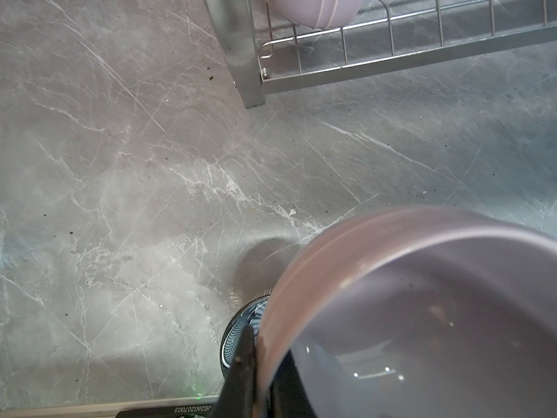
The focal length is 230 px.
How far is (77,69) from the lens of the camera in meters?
0.23

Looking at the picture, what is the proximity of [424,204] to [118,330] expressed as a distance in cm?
36.4

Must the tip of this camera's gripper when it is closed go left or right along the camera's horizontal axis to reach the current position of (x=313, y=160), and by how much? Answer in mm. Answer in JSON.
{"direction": "right", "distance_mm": 41}

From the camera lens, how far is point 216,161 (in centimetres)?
24.2

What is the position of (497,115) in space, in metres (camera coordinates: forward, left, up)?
(0.239, -0.212, 0.085)

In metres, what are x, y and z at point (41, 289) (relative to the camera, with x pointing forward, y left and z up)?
(0.259, 0.278, -0.089)

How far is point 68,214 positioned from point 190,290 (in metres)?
0.16

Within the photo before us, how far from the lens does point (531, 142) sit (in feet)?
0.80

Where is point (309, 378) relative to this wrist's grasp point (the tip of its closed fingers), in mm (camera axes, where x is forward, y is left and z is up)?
(17, -20, -26)

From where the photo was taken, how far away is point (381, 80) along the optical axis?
9.23 inches

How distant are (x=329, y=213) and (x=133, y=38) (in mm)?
260

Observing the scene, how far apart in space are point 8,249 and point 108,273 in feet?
0.39

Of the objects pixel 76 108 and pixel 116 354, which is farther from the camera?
pixel 116 354

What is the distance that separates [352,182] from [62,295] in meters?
0.35

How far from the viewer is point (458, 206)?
9.82 inches

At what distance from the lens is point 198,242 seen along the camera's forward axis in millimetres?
253

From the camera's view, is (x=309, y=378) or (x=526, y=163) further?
(x=526, y=163)

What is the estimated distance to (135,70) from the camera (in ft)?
0.75

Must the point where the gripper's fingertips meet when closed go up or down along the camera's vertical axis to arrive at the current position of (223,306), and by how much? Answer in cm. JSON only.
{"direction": "down", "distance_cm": 5.4}

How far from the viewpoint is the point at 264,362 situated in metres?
0.07

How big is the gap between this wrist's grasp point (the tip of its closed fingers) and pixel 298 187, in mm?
168

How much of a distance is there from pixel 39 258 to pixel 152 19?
27.7 cm

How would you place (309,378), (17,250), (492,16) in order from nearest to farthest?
(309,378), (492,16), (17,250)

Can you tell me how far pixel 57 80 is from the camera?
23.0cm

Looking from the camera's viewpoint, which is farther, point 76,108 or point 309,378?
point 76,108

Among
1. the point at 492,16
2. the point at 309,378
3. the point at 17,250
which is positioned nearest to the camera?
the point at 309,378

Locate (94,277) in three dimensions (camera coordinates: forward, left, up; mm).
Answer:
(257, 211, -74)
